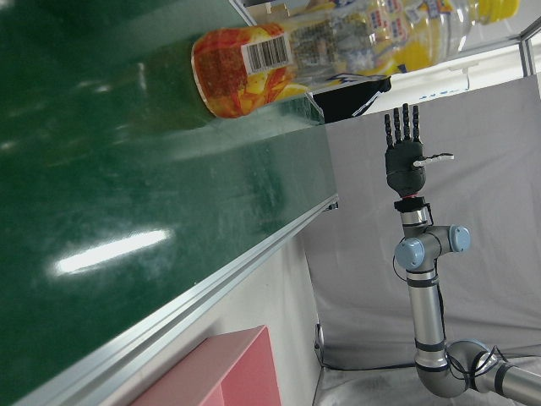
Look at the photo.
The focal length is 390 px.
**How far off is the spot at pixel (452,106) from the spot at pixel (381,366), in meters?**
1.00m.

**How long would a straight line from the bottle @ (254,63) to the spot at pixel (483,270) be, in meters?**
1.43m.

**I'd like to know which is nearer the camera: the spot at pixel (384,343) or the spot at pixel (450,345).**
The spot at pixel (450,345).

